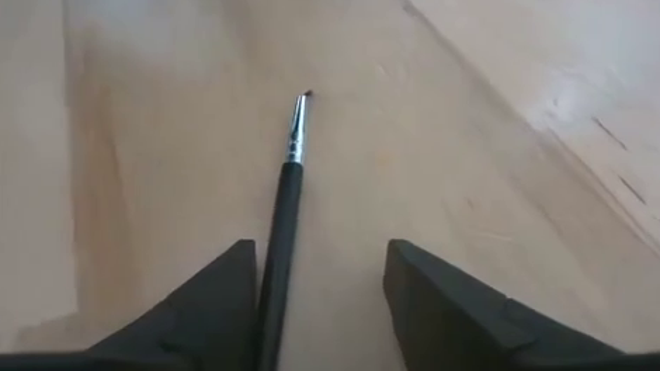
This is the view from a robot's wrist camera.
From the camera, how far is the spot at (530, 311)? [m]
0.075
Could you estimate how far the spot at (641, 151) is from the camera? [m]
0.132
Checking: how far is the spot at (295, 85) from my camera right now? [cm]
14.2
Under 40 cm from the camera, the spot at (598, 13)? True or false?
true
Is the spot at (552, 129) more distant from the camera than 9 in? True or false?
false
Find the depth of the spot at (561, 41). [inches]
6.2
